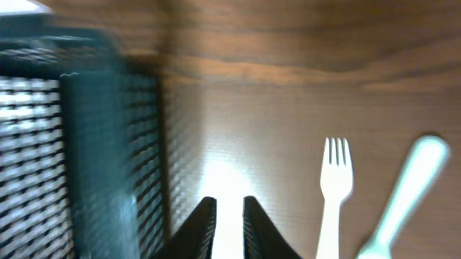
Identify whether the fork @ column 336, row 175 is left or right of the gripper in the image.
From what I can see, right.
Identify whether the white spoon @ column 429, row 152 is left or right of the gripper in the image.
From what I can see, right.
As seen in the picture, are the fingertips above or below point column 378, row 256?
The fingertips appear above point column 378, row 256 in the picture.
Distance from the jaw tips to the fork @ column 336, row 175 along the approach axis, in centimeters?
11.4 centimeters along the approach axis.
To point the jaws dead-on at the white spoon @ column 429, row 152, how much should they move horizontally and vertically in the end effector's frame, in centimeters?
Go 18.0 centimeters to the right and 3.4 centimeters down.
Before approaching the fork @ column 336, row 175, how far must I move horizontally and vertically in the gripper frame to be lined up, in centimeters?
In the end effector's frame, pointing the fingers straight at the fork @ column 336, row 175 calls for a shift of 10.4 centimeters to the right and 6.4 centimeters down.
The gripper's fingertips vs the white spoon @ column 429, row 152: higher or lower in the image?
The gripper's fingertips are lower in the image.
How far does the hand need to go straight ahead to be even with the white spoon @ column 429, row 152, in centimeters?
I'd say 11.0 centimeters.
